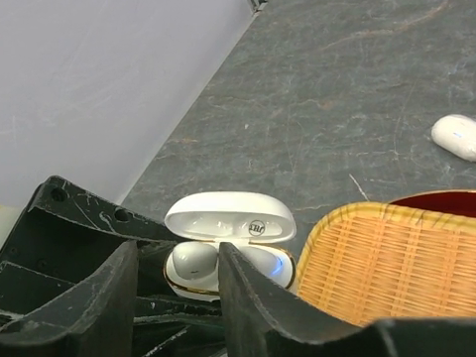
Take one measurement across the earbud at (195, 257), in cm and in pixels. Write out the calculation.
Actual size ≈ 1.4 cm
Edges: (195, 242), (195, 278)
Size in the image = 278 - 242 = 36 px
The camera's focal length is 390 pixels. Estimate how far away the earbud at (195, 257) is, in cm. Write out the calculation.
Distance from the camera = focal length · actual size / size in the image = 390 · 1.4 / 36 = 15.2 cm
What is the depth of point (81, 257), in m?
0.193
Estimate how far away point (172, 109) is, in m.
0.803
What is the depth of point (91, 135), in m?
0.700
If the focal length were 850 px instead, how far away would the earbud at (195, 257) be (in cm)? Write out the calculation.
Distance from the camera = focal length · actual size / size in the image = 850 · 1.4 / 36 = 33.1 cm
